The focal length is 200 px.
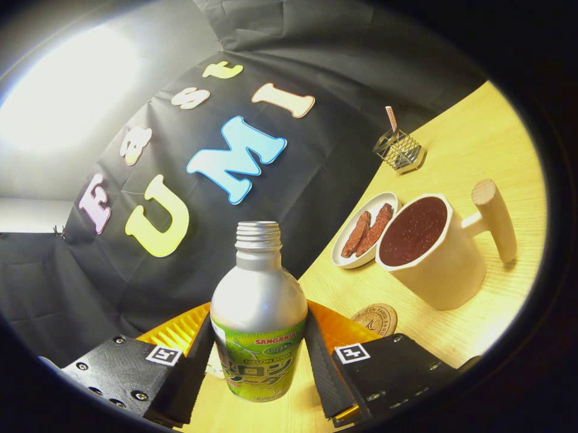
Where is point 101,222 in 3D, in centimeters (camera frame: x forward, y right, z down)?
(65.7, -93.2, 2.0)

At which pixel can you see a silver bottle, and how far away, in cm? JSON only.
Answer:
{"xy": [259, 300], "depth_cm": 9.6}

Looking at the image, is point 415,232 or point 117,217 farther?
point 117,217

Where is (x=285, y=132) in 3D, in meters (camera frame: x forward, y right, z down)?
(0.720, -0.005, -0.382)

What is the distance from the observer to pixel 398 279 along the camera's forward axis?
132mm

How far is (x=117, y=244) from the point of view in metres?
0.64

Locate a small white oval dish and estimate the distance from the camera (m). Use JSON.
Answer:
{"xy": [383, 201], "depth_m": 0.451}

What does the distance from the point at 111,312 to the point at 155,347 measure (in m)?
1.07

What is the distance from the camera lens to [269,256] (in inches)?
4.32

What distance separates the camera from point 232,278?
107 mm

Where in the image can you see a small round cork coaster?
[376, 319]

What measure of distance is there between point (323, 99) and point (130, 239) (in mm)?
1132

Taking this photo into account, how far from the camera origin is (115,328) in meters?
0.50

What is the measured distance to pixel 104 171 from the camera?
69.6 cm

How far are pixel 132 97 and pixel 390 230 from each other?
63.82 inches

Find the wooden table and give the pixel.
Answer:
(471, 150)

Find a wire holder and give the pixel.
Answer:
[398, 149]

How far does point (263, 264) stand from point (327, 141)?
73.5 centimetres

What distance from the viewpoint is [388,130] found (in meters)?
0.74

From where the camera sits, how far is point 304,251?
662 mm

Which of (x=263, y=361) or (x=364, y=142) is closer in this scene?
(x=263, y=361)

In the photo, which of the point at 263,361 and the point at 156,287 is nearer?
the point at 263,361

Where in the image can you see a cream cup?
[431, 252]
